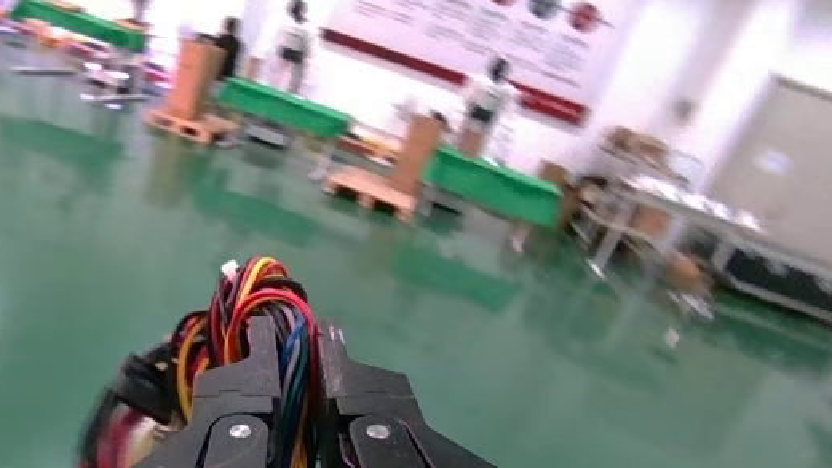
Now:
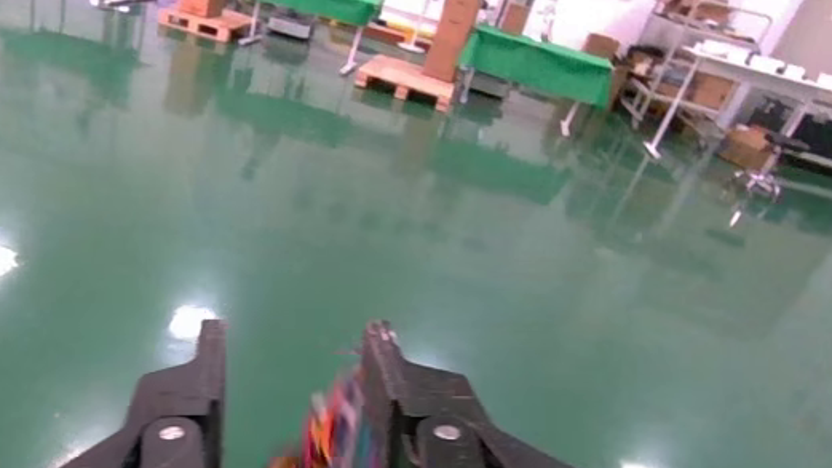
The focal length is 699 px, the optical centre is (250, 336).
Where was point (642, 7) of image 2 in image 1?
[590, 142]
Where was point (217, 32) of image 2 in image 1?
[200, 134]
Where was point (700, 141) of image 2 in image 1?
[643, 266]
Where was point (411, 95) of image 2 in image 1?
[376, 204]
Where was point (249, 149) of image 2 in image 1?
[222, 242]
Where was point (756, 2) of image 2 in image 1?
[689, 146]
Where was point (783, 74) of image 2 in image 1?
[713, 211]
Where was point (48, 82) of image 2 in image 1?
[36, 167]
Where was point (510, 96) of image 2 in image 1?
[469, 212]
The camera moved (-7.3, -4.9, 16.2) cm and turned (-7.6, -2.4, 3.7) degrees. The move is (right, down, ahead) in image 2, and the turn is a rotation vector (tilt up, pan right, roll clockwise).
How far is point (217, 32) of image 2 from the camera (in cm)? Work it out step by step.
Match in image 1: (200, 134)
Lens distortion: small
Corrected for the turn = (200, 134) rotated by (7.6, 2.4, -3.7) degrees = (211, 33)
Shift in x = 211 − 217 = -6 px, too small to triangulate
Estimated depth ≈ 647.4 cm
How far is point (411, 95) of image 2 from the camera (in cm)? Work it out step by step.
Match in image 1: (376, 204)
Lens distortion: small
Corrected for the turn = (376, 204) rotated by (7.6, 2.4, -3.7) degrees = (399, 94)
Shift in x = 399 − 411 = -12 px
Pixels from centre = 399 − 250 = 149 px
Depth = (focal length × move right − pixels from centre × move ahead) / shift = (699 × (-7.3) − 149 × 16.2) / (-12) = (-5102.7 − 2413.8) / (-12) = -7516.5 / (-12) = 626.4 cm
